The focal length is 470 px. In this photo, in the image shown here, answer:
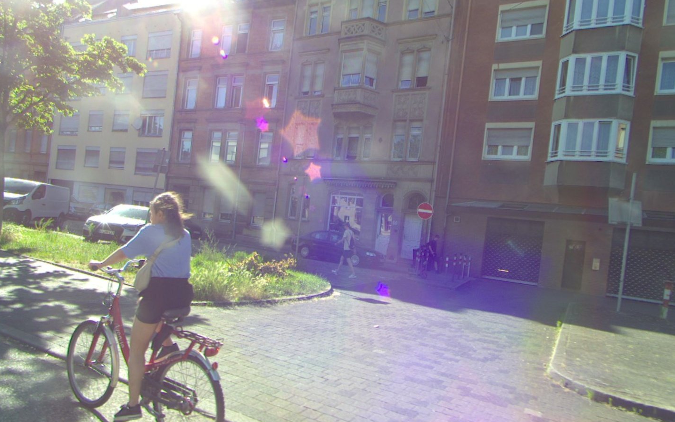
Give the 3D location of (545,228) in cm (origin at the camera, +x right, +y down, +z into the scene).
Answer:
(924, 79, 2092)

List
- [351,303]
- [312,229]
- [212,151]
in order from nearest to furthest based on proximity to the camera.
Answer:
[351,303]
[312,229]
[212,151]

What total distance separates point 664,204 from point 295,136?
18707 mm

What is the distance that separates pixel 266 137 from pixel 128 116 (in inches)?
499

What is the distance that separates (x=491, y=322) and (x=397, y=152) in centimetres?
1651

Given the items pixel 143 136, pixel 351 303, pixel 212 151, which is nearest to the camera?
pixel 351 303

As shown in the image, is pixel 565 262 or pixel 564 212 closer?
pixel 564 212

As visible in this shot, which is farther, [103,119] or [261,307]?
[103,119]

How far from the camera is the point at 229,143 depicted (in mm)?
31044

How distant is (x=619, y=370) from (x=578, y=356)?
64 centimetres

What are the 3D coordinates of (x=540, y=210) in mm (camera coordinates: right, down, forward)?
(8926, -3, 20745)

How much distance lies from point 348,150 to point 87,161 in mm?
22747

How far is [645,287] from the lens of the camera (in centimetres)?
2288

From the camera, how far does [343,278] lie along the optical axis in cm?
1597

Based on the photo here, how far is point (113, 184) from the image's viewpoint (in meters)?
35.3

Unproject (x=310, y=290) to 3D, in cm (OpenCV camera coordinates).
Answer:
(-64, 178, 1078)

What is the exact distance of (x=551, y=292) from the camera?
19.0 meters

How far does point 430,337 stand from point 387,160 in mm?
17826

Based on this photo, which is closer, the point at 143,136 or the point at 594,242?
the point at 594,242

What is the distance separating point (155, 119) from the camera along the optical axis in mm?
34482

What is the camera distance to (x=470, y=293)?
1515 cm

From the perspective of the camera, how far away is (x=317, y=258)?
79.1 ft

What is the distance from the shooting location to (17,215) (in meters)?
18.8
